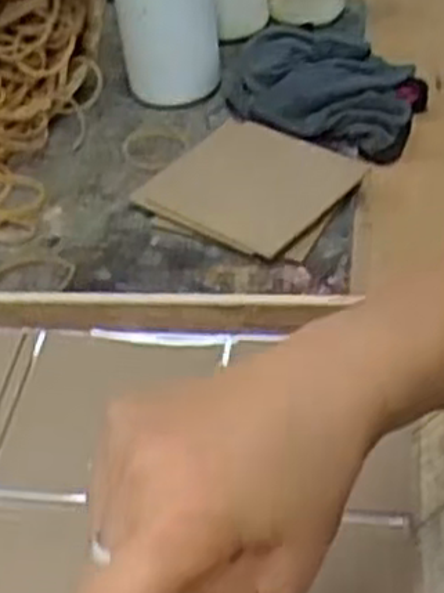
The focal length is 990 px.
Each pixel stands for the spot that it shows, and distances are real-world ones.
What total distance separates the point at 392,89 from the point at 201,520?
47.7 cm

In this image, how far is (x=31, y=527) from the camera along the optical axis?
48.4 cm

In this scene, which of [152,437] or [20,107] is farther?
[20,107]

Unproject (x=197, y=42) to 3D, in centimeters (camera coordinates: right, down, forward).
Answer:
(-1.9, -19.0, 72.7)

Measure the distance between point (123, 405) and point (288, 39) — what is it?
445 mm

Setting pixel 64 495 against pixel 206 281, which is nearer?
pixel 64 495

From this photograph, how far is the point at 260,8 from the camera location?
78.1cm

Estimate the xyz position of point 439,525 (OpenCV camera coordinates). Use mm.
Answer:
(97, 102, 454)

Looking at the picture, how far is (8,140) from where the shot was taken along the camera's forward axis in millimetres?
689

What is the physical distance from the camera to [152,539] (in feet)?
0.944

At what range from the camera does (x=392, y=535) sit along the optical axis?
0.461 metres

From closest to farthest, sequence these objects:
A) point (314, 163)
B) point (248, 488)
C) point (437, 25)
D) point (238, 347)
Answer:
1. point (248, 488)
2. point (238, 347)
3. point (314, 163)
4. point (437, 25)

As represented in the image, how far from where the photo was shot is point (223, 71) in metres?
0.757

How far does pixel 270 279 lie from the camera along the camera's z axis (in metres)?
0.584

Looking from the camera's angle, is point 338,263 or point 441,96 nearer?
point 338,263

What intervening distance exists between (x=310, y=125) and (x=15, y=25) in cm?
22.7

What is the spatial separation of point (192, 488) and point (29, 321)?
30.7 centimetres

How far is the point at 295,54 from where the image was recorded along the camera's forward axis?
695 mm

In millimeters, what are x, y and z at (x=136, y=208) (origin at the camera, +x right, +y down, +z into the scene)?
(-56, -58, 644)

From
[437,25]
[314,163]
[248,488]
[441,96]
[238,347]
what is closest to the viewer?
[248,488]

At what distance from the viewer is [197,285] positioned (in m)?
0.591

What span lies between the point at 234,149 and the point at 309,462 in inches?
15.05

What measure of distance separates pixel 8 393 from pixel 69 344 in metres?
0.043
